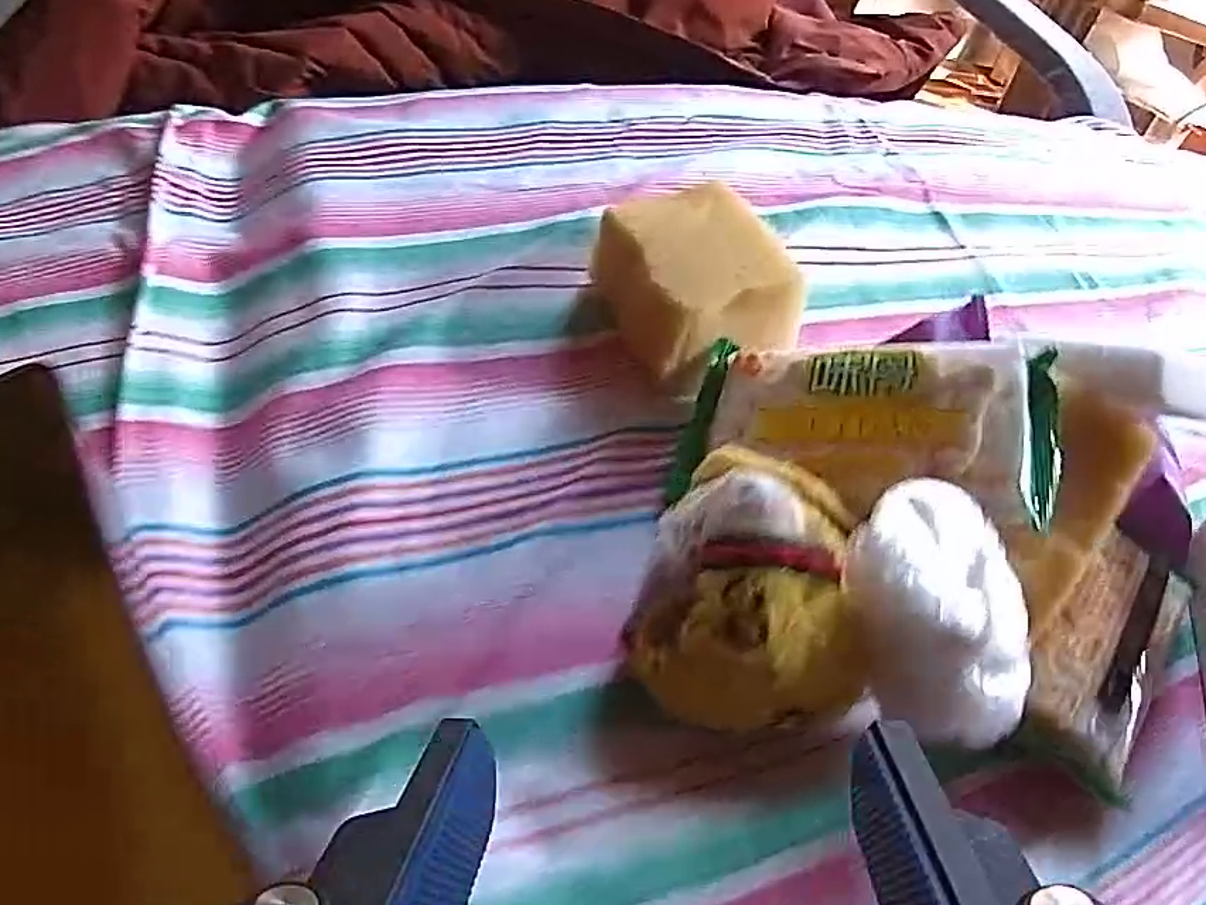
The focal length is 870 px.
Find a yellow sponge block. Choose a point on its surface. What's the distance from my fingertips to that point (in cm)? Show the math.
Where the fingertips would meet: pixel (669, 733), depth ~ 13.1 cm
Yellow sponge block: pixel (699, 277), depth ~ 26.7 cm
Forward = object depth - fingertip depth = 26.7 - 13.1 = 13.6 cm
Right of the fingertips ~ 0.9 cm
Down from the fingertips ~ -10.7 cm
Straight-line distance = sqrt(forward**2 + right**2 + down**2) = sqrt(13.6**2 + 0.9**2 + (-10.7)**2) = 17.3 cm
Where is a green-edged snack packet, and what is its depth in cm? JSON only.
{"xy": [861, 405], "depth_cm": 23.5}
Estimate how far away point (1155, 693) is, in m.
0.256
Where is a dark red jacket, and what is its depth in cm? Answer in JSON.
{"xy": [437, 2], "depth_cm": 41.9}
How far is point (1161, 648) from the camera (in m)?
0.242
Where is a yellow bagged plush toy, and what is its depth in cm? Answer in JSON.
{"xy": [741, 617], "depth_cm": 18.9}
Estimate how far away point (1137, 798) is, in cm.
23.1
